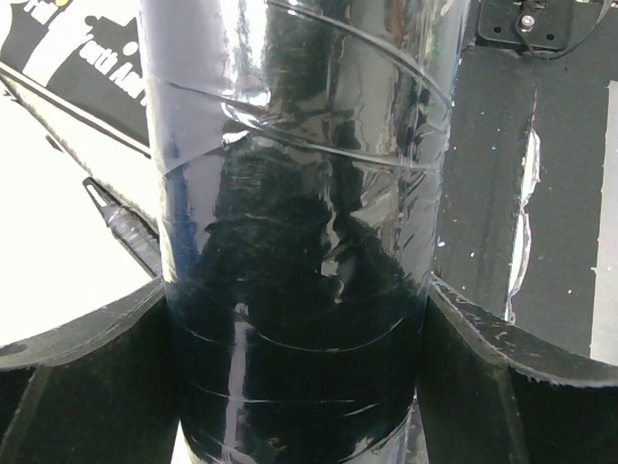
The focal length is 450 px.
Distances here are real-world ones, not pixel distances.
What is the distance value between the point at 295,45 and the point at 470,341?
63mm

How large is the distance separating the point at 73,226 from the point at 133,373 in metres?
0.305

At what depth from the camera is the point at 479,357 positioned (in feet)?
0.261

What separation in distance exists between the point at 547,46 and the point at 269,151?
0.345 m

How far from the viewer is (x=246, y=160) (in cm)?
7.6

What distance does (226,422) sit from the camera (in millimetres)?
97

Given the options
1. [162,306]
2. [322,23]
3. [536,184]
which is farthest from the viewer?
[536,184]

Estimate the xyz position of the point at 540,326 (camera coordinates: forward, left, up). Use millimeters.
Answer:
(291, -154, -62)

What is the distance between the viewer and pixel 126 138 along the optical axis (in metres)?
0.340

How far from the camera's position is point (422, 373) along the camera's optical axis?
0.122 meters

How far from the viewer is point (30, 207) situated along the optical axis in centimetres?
36.8

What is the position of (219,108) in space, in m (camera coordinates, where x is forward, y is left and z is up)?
(0.074, 0.015, 0.021)

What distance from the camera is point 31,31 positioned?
1.232ft

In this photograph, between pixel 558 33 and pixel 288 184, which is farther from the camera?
pixel 558 33

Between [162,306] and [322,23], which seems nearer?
[322,23]

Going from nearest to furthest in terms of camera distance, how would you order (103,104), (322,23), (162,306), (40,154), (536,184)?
(322,23), (162,306), (536,184), (103,104), (40,154)

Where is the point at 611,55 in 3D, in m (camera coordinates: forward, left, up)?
(0.329, -0.233, 0.136)

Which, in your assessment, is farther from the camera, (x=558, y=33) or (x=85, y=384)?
(x=558, y=33)

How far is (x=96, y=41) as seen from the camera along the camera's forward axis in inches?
14.25

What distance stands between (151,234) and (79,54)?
16.6 centimetres

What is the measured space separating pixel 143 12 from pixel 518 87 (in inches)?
12.86

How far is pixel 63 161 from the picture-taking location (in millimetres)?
375

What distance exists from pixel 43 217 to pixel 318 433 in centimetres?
34.8
